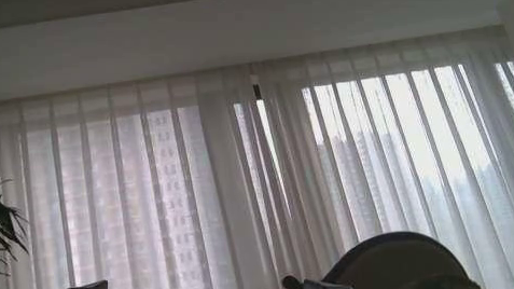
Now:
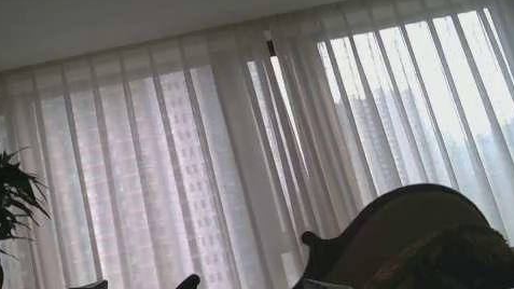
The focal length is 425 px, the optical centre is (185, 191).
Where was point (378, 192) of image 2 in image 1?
[360, 238]
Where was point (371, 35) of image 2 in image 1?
[353, 83]
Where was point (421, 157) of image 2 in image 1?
[401, 204]
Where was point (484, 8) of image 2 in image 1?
[459, 64]
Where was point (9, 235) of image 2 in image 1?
out of view
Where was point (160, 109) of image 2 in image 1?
[145, 145]
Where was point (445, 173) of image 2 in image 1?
[424, 221]
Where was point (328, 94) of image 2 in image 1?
[311, 137]
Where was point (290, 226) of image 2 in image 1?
[271, 268]
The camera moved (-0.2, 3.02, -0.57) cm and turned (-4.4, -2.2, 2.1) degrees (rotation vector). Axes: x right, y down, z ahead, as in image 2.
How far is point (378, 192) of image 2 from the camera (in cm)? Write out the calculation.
In image 1: (360, 238)
Lens distortion: small
With the camera's turn undone = (360, 238) rotated by (4.4, 2.2, -2.1) degrees = (380, 199)
Shift in y = 199 − 192 = 7 px, too small to triangulate
Depth by eye ≈ 251.8 cm
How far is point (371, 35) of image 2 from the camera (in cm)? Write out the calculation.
In image 1: (353, 83)
Lens distortion: small
With the camera's turn undone = (353, 83) rotated by (4.4, 2.2, -2.1) degrees = (372, 39)
Shift in y = 39 − 35 = 4 px, too small to triangulate
Depth by eye ≈ 270.8 cm
